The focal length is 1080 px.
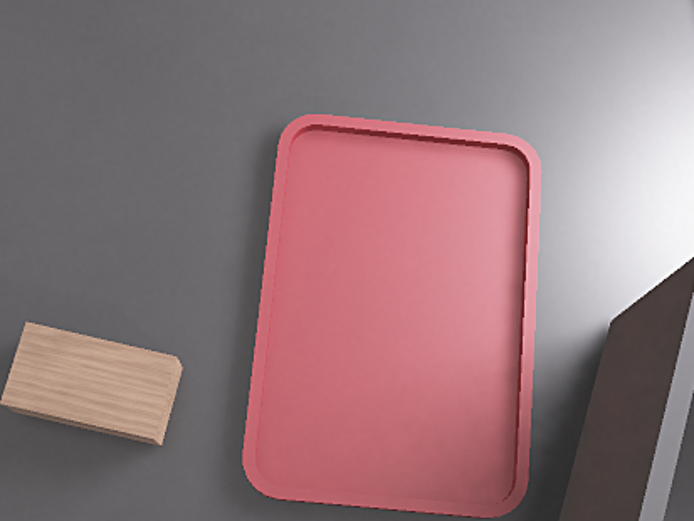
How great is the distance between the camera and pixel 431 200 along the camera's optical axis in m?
0.734

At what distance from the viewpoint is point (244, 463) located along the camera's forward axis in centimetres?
67.0

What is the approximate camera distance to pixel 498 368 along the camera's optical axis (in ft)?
2.311

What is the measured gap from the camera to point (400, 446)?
0.688 m

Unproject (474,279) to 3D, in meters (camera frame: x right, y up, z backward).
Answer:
(0.085, -0.013, -0.720)

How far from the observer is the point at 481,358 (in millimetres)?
706

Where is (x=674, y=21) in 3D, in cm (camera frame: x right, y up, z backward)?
(23.9, 17.4, -78.5)

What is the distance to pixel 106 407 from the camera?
651 millimetres

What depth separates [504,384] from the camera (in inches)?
27.63

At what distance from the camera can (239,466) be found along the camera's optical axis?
26.86 inches

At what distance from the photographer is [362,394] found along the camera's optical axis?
69.5 cm
